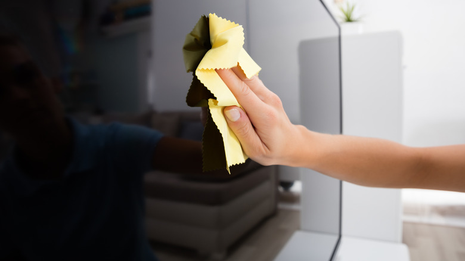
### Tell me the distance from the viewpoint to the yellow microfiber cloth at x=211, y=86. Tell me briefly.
54.4 centimetres.

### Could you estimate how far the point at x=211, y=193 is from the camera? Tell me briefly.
It's about 68.8 centimetres away.

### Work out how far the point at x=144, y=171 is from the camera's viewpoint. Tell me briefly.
Roughly 58.3 centimetres from the viewpoint.

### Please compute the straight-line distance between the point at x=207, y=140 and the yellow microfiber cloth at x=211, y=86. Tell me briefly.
9.3 centimetres or so.

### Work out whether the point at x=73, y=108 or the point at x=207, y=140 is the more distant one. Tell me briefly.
It's the point at x=207, y=140.

